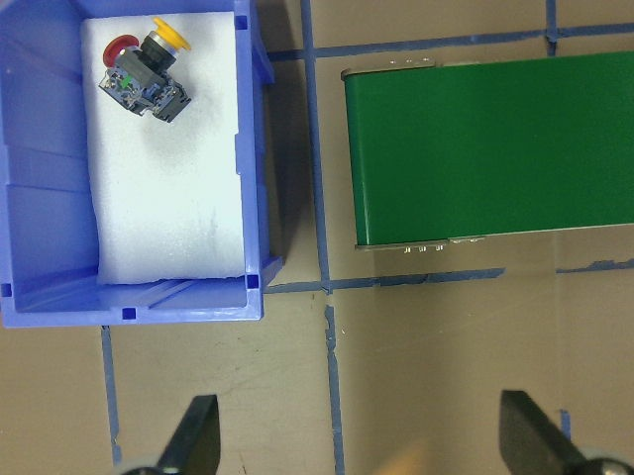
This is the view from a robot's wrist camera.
Q: Based on the wrist camera image, which vertical direction must the end effector shift to point directly at the blue bin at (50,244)?
Move up in the image.
How far must the jaws travel forward to reach the level of the blue bin?
Looks like 9.3 inches.
how much left or right till im lined up with the blue bin
Maybe 9.7 inches to the left.
